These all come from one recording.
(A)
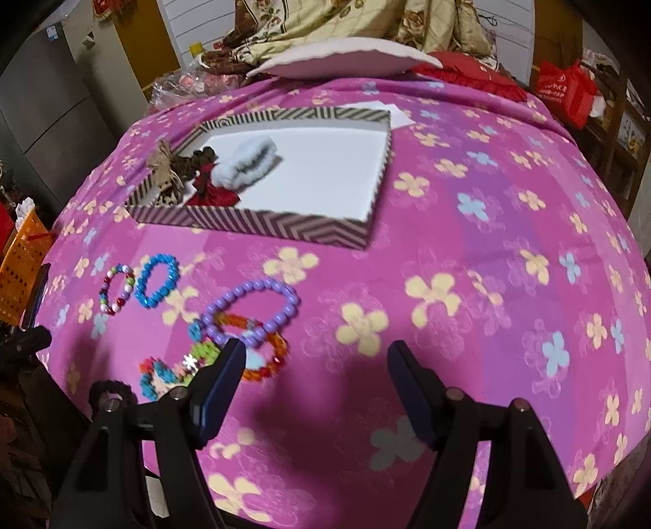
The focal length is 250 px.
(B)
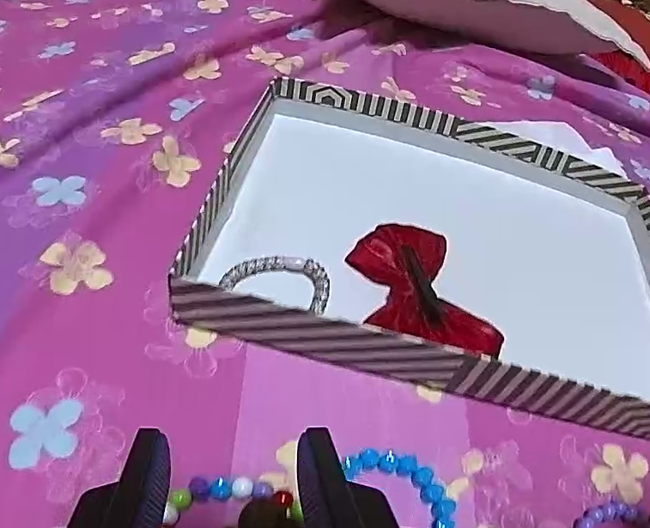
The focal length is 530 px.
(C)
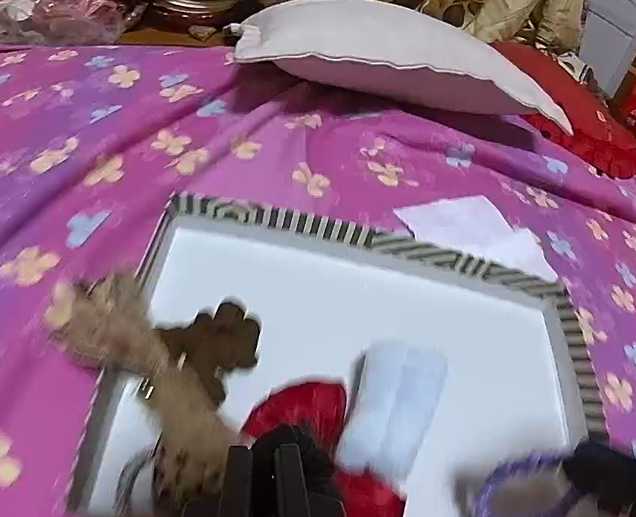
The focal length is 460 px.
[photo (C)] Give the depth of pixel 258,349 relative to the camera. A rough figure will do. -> 28 cm
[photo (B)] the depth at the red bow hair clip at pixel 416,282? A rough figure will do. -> 29 cm
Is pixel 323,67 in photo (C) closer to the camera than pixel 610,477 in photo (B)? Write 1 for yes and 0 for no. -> 0
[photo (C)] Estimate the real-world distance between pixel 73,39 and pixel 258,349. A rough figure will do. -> 63 cm
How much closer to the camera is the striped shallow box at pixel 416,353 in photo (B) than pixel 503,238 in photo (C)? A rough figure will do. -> 19 cm
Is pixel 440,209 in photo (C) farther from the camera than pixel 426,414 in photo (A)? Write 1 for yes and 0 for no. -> 1
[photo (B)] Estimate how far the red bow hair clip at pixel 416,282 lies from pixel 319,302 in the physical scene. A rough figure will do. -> 6 cm
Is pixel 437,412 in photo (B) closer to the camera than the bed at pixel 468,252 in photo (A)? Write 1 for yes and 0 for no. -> 0
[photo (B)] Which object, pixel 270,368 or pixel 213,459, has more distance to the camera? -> pixel 270,368
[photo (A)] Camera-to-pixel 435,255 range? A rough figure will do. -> 19 cm
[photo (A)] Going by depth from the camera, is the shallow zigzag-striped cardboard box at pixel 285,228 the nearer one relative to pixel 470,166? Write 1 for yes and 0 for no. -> 1
